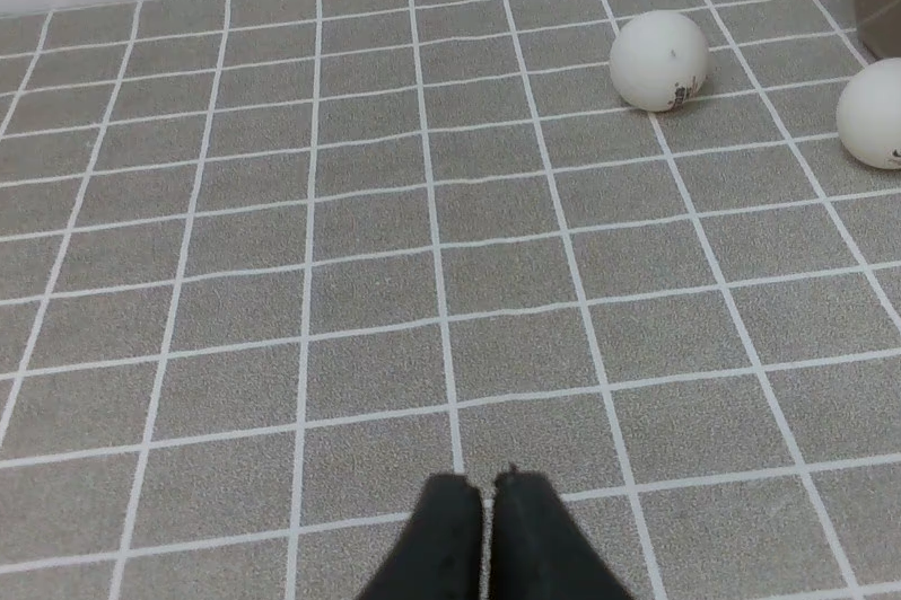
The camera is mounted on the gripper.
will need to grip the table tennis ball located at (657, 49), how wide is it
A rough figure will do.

approx. 4 cm

